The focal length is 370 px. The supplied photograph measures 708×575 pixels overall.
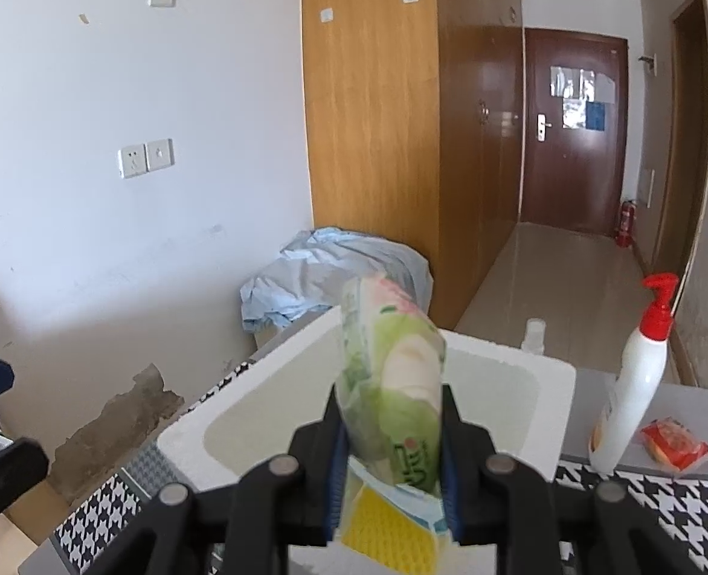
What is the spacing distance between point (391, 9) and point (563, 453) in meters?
1.438

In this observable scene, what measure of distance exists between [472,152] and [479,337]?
92.8cm

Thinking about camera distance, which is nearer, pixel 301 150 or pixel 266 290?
pixel 266 290

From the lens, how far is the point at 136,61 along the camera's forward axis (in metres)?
0.788

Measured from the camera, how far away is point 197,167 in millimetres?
1095

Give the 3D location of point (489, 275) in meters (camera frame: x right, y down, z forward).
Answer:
(0.935, -0.090, 2.457)

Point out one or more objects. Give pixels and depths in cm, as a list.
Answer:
- green soft tissue pack (394, 377): 9.5 cm
- red packet (677, 441): 24.8 cm
- box (510, 390): 20.9 cm

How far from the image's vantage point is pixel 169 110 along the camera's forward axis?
942 mm

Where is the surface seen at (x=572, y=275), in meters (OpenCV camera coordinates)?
(1.594, -0.102, 2.372)

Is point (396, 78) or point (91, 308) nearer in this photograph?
point (91, 308)

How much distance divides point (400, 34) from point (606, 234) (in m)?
3.091

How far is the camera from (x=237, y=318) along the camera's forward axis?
1376 millimetres

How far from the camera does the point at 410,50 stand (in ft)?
3.710

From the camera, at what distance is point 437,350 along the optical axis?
0.111 metres

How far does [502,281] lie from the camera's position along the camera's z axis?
2.359 meters

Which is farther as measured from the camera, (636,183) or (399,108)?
(636,183)

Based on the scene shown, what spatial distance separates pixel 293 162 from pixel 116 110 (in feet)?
2.643

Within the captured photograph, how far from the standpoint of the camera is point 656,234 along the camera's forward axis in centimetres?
202.4
